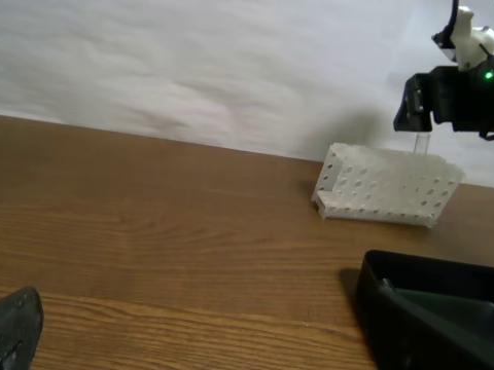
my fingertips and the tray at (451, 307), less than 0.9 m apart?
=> yes
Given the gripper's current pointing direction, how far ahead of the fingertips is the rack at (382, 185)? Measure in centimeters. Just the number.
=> 35.4
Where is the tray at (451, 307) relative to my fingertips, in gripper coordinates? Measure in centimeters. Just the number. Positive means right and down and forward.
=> (25.3, 19.9, 20.2)
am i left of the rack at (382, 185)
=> yes
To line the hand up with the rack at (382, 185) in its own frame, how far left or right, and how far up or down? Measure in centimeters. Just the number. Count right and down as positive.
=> (22.6, 13.0)
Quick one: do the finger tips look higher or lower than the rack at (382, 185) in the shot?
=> lower
